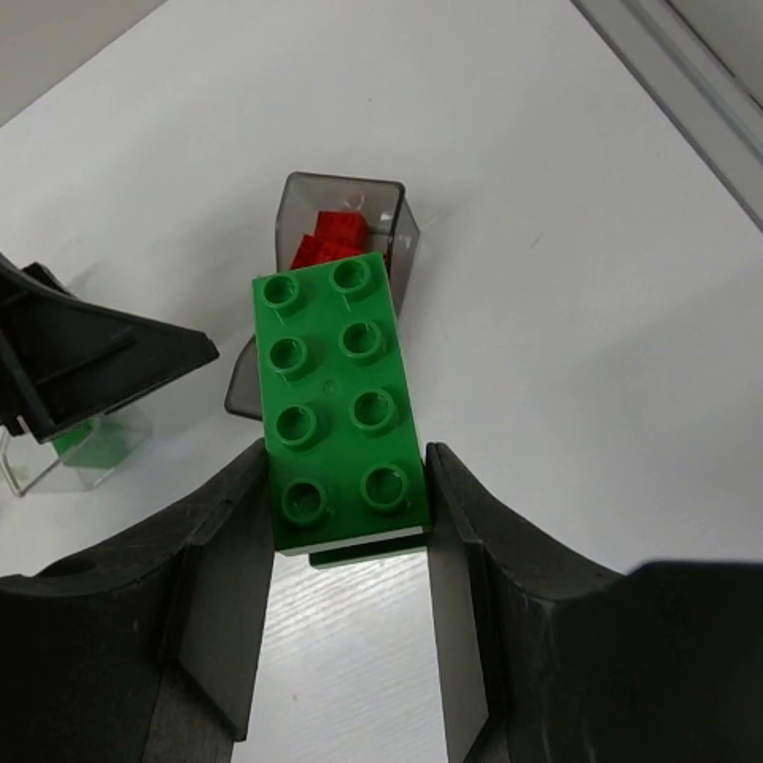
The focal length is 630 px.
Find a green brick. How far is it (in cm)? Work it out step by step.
Pixel: (339, 428)
Endpoints: (314, 268), (356, 559)
Size in the image = √((356 - 314)² + (559 - 268)²) = 294 px
Real size ≈ 7.0 cm
Distance = focal length × real size / size in the image = 630 × 7.0 / 294 = 15.0 cm
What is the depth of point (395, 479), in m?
0.132
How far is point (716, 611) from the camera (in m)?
0.032
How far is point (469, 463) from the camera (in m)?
0.401
